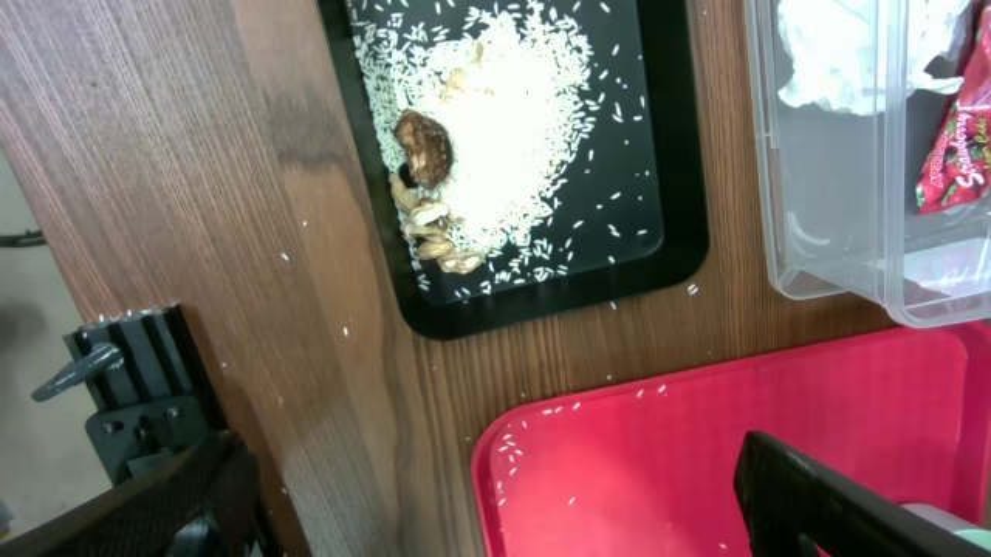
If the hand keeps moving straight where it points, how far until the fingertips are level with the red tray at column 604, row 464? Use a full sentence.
The red tray at column 604, row 464 lies ahead of the gripper tips, along the gripper axis, by 209 millimeters.
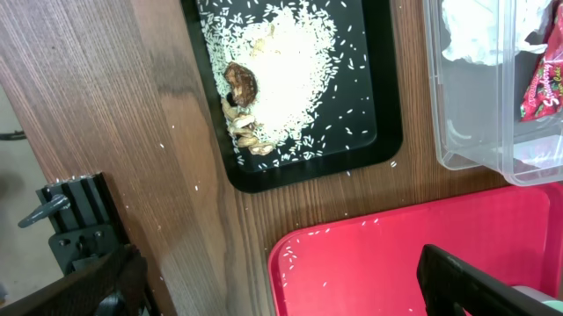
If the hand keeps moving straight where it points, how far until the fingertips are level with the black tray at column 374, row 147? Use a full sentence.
The black tray at column 374, row 147 lies ahead of the gripper tips, along the gripper axis, by 240 millimeters.
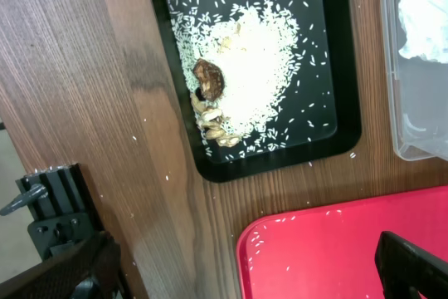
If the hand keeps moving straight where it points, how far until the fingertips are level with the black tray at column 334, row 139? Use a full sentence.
The black tray at column 334, row 139 lies ahead of the gripper tips, along the gripper axis, by 240 millimeters.
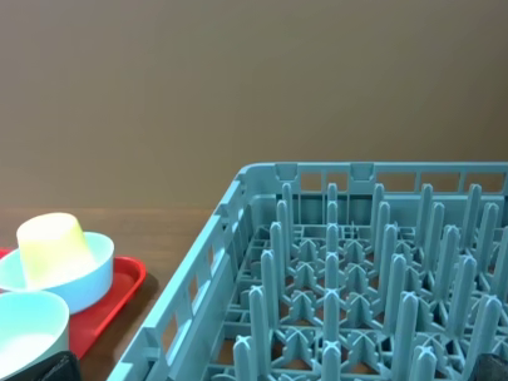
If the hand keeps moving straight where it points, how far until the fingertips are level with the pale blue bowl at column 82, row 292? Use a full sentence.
The pale blue bowl at column 82, row 292 lies ahead of the gripper tips, along the gripper axis, by 260 millimeters.
